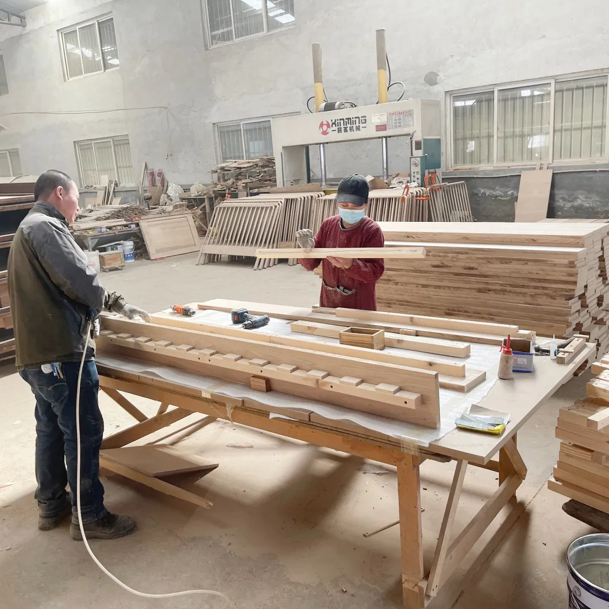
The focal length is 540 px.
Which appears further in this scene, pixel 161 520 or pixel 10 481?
pixel 10 481

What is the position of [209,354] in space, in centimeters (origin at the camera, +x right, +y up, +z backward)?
(-43, -22, -243)

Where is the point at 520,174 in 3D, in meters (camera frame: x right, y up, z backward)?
(3.37, 2.03, -8.47)

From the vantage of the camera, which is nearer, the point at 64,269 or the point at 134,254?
the point at 64,269

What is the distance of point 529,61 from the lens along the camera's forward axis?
8031 millimetres

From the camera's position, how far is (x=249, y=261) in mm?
10047

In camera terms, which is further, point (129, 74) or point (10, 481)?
point (129, 74)

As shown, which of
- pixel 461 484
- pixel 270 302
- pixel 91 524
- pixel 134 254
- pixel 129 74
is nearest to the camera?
pixel 461 484

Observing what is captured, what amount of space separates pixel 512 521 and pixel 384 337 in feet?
3.63

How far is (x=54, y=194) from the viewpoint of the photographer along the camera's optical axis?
256 centimetres

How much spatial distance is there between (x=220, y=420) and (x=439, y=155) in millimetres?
6102

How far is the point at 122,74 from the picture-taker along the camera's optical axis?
13.9 m

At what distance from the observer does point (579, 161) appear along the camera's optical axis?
7957mm

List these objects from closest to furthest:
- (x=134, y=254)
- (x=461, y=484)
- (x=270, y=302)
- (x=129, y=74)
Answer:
1. (x=461, y=484)
2. (x=270, y=302)
3. (x=134, y=254)
4. (x=129, y=74)

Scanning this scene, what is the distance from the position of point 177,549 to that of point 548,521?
177cm

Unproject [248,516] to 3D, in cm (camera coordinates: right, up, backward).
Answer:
(-29, -108, -277)

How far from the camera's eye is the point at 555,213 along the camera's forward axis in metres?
8.28

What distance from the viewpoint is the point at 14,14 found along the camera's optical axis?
15547mm

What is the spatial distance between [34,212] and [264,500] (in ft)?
6.05

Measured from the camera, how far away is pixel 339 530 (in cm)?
262

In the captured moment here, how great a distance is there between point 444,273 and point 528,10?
585 centimetres

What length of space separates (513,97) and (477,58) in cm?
84

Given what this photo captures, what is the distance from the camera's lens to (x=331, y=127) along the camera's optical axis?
28.4ft
